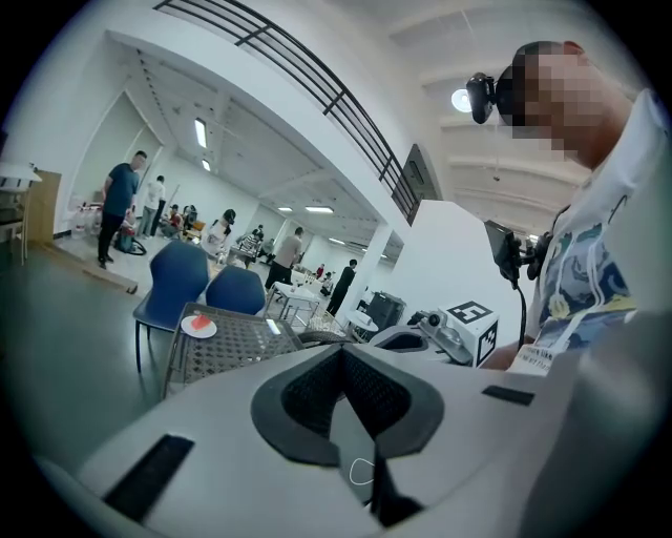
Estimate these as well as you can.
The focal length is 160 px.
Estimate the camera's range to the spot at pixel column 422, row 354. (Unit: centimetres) 17.0 cm
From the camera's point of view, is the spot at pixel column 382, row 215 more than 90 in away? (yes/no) yes
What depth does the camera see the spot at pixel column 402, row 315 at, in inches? 132.2 in
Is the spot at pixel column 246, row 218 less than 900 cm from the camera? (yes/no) yes
